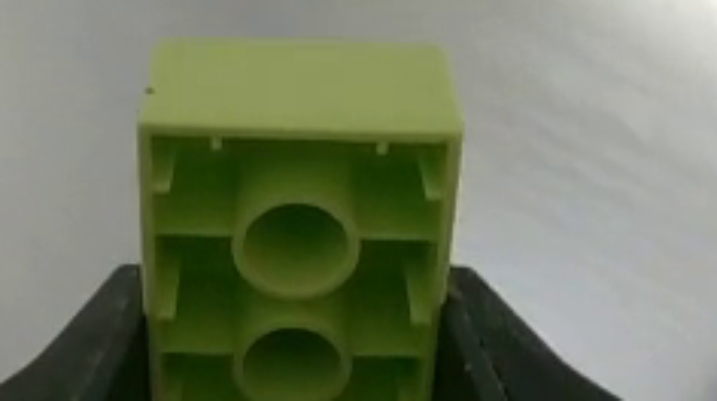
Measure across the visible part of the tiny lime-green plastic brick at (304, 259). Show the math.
Physical span: about 3.0 cm
Edges: (144, 259), (448, 259)
Span in pixels = 448 - 144 = 304 px
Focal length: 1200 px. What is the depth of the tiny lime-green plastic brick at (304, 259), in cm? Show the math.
Distance from the camera = focal length * physical span / span in pixels = 1200 * 3.0 / 304 = 11.8 cm
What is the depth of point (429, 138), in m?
0.113
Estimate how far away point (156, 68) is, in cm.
12.3
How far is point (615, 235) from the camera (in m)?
0.214
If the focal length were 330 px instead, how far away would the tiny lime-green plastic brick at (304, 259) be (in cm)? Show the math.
Distance from the camera = focal length * physical span / span in pixels = 330 * 3.0 / 304 = 3.3 cm
